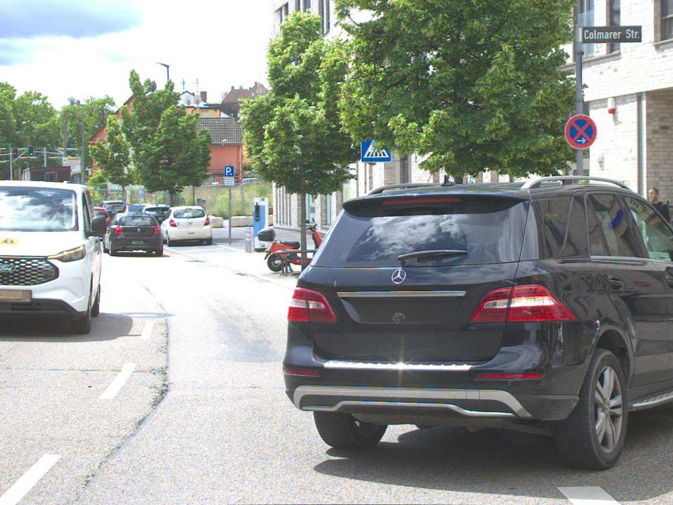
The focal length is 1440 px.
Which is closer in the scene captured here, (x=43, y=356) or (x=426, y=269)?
(x=426, y=269)

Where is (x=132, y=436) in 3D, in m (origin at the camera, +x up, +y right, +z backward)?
(-1.31, -1.46, -10.35)

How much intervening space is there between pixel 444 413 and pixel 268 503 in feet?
3.53

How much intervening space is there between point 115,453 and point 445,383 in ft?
8.85

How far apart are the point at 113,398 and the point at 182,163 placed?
48.5 metres

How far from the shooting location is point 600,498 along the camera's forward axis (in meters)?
7.88

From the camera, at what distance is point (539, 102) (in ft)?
58.4

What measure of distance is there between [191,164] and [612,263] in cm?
5078

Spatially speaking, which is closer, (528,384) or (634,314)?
(528,384)

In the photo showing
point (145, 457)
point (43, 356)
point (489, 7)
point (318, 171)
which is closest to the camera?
point (145, 457)

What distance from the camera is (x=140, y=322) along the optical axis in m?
20.5

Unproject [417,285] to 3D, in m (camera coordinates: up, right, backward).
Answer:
(-0.18, 0.45, -8.10)

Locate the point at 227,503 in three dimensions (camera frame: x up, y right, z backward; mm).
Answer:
(-1353, -591, -7851)

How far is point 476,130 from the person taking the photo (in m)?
18.0

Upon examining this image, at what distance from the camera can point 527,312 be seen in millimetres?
7860

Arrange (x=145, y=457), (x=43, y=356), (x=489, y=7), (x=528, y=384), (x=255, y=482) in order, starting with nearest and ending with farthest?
1. (x=528, y=384)
2. (x=255, y=482)
3. (x=145, y=457)
4. (x=43, y=356)
5. (x=489, y=7)

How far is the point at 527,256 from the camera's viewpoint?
804cm

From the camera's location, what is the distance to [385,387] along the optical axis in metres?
8.12

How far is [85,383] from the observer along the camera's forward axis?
13.3m

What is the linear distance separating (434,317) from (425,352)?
0.20 metres

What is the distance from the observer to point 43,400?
1203 cm

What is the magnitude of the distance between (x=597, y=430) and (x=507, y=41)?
11.1 meters

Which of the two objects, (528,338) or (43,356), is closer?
(528,338)
